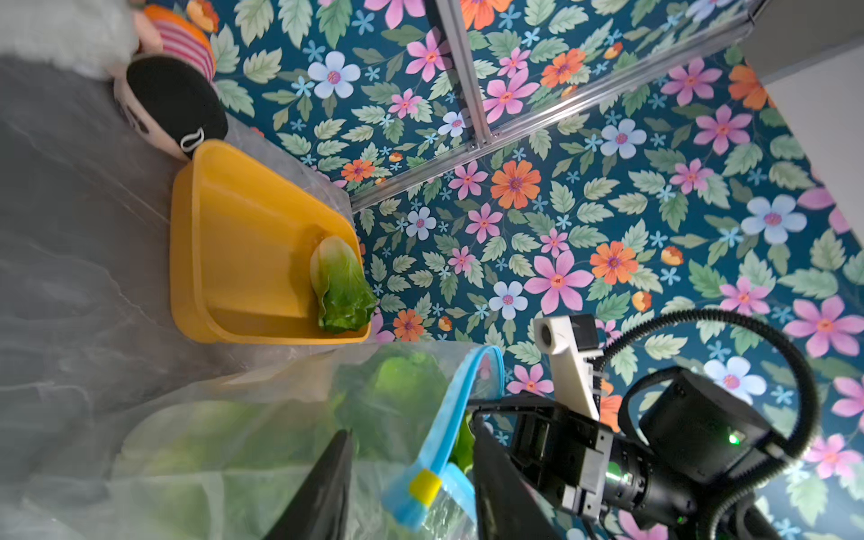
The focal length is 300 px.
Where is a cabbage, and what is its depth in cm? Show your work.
Position in the image: (346, 297)
Edges: (335, 235), (350, 330)
Apparent size = sqrt((350 - 335)^2 + (330 - 235)^2) = 96 px
Actual size: about 17.2 cm
Depth = focal length * actual size / apparent size = 300 * 17.2 / 96 = 53.8 cm
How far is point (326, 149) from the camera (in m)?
0.680
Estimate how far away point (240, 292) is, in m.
0.435
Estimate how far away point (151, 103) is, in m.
0.319
